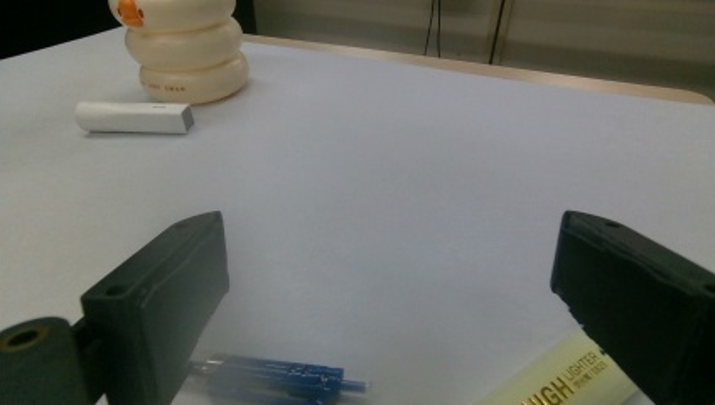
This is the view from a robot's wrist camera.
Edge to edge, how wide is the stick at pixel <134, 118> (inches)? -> I'd estimate 0.9 inches.
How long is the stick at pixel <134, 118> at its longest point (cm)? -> About 9.1 centimeters.
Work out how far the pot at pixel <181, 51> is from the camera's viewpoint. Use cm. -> Its depth is about 30.6 centimeters.
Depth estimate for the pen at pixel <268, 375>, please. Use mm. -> That's 135 millimeters.
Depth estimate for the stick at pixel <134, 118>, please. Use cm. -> Roughly 29.0 centimeters.
